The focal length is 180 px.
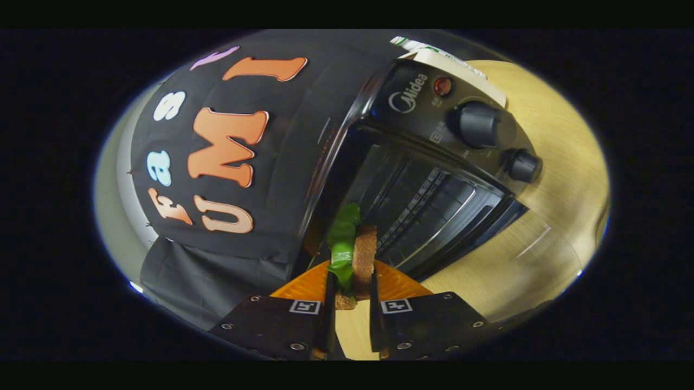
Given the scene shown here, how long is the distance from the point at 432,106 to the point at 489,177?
8.6cm

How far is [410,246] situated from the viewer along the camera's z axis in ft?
0.879

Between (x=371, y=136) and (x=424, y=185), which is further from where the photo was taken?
(x=424, y=185)

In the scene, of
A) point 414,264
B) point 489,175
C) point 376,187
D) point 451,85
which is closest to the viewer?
point 451,85

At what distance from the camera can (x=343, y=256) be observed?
12.7 cm

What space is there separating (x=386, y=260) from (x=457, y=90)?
321mm

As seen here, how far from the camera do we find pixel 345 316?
0.478 m

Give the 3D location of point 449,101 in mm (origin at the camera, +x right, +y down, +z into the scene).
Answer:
(54, -64, 71)

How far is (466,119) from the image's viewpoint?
7.5 centimetres

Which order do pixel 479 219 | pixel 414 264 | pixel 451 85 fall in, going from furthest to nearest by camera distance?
pixel 414 264 → pixel 479 219 → pixel 451 85

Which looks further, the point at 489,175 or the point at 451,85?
the point at 489,175

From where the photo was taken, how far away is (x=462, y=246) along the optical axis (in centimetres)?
17.8

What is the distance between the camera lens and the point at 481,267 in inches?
6.14

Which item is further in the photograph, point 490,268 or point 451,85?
point 490,268

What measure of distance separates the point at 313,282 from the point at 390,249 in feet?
0.778

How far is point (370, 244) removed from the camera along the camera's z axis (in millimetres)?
129

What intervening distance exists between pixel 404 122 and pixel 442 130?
2.4cm

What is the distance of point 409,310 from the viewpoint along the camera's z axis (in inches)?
2.64

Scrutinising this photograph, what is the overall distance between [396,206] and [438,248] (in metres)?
0.128

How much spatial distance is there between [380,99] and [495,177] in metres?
0.119

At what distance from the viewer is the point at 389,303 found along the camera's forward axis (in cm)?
7.5

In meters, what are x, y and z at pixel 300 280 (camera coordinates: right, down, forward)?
(-0.034, 0.061, 0.106)

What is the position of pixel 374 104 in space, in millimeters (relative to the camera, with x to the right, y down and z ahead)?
(11, -53, 72)
